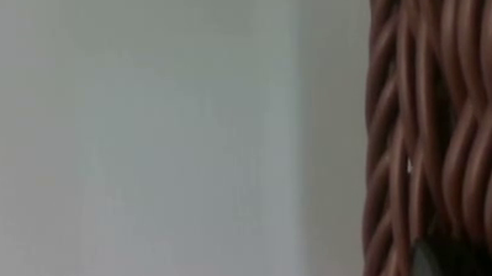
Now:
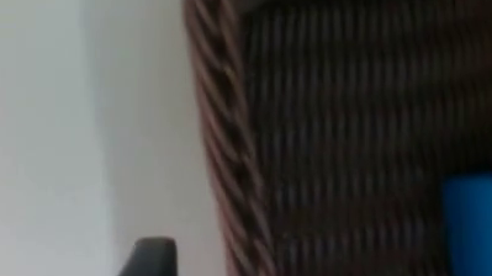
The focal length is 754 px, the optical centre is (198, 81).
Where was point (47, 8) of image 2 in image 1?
out of view
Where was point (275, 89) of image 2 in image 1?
out of view
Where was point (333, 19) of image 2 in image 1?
out of view
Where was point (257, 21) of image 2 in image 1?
out of view
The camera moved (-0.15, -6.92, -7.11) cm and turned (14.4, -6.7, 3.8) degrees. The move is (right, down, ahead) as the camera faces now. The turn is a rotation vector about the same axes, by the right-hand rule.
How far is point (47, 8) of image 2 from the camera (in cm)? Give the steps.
In image 1: out of view, so can't triangulate
Depth: about 28.7 cm
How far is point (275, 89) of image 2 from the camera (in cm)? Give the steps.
In image 1: out of view, so can't triangulate
Depth: about 30.4 cm
